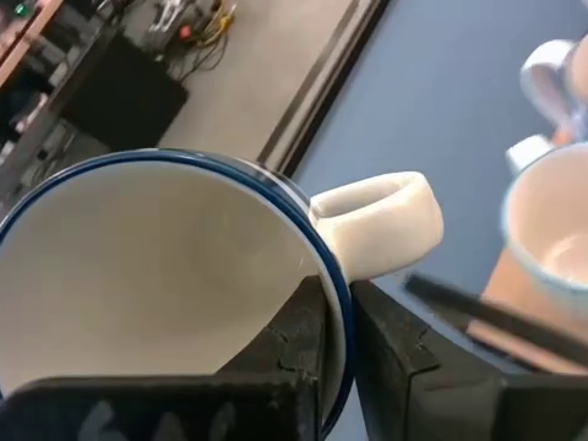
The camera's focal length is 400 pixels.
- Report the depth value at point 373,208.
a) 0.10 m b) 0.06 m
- a
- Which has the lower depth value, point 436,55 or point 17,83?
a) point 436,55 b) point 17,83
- a
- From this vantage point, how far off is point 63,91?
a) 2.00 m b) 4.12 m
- a
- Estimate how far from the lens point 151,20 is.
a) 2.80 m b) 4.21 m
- a
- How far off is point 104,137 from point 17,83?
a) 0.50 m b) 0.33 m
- a
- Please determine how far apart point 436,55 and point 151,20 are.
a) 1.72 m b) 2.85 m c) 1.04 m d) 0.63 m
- b
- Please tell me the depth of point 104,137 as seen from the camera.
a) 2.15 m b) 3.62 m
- a
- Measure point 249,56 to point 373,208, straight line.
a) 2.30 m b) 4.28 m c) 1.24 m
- a
